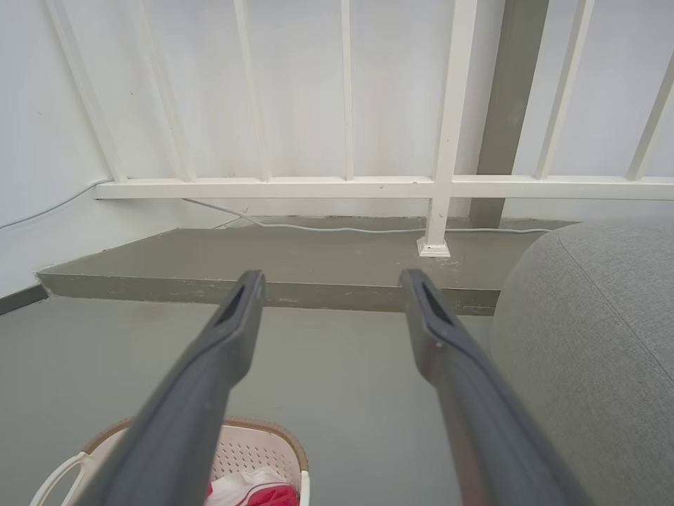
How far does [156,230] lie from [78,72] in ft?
1.433

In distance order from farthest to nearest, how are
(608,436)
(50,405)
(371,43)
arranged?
(371,43) > (50,405) > (608,436)

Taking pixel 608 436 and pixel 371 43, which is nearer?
pixel 608 436

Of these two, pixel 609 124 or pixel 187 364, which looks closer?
pixel 187 364

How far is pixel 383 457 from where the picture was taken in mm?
512

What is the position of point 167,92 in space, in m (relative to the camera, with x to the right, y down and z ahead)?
(-0.360, -0.341, 0.705)

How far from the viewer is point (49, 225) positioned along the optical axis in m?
0.804

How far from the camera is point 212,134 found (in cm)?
97.2

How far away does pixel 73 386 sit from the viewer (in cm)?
63.0

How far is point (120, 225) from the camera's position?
0.913m

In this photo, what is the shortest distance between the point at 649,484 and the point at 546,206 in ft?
2.745

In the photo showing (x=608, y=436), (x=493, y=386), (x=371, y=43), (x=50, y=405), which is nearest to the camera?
(x=493, y=386)

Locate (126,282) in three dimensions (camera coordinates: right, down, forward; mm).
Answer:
(-519, 72, 816)

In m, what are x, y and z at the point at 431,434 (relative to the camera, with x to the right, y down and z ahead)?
(0.146, 0.282, 0.539)

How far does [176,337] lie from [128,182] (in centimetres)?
41.4

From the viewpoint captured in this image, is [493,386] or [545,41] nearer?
[493,386]

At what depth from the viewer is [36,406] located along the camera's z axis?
0.591 m

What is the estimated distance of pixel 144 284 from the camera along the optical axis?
0.811 m

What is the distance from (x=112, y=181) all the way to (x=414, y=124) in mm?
797

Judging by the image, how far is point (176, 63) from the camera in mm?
833

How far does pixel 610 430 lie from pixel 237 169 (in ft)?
3.289

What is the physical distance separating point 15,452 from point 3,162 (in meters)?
0.593

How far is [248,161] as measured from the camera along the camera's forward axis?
1017mm
